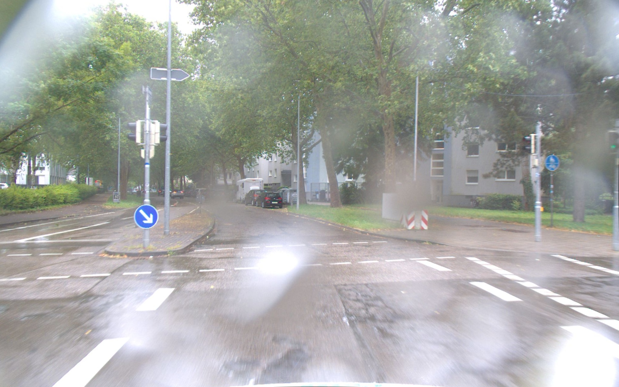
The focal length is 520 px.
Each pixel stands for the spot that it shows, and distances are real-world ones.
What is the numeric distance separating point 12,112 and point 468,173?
4313 cm

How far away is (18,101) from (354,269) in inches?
741

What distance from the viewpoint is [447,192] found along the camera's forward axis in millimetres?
55007

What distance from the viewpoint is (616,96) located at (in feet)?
61.5

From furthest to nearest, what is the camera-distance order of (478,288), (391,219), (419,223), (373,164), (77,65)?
1. (373,164)
2. (77,65)
3. (391,219)
4. (419,223)
5. (478,288)

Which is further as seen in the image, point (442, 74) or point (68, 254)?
point (442, 74)

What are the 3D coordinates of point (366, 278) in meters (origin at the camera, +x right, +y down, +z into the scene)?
(0.91, 1.48, 9.20)

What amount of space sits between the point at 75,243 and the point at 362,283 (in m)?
7.92

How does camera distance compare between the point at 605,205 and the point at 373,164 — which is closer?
the point at 373,164

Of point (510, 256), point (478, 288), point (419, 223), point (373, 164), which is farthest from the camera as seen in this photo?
point (373, 164)

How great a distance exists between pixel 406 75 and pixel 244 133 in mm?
25750

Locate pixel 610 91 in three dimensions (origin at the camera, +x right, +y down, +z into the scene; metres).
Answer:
(10.84, -3.46, 19.07)

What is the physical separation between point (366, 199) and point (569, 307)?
138ft

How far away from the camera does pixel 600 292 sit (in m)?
8.03

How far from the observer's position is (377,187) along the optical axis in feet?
168

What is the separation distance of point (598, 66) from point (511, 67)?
10.7 ft

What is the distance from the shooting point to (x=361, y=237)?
1722 centimetres

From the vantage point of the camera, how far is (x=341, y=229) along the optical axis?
2003cm

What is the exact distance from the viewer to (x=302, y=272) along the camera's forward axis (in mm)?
9956

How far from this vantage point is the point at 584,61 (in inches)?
771

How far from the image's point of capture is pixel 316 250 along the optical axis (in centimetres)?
1387

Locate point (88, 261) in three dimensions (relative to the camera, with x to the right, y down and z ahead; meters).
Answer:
(-4.95, 1.49, 11.40)

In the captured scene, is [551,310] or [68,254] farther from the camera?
[68,254]
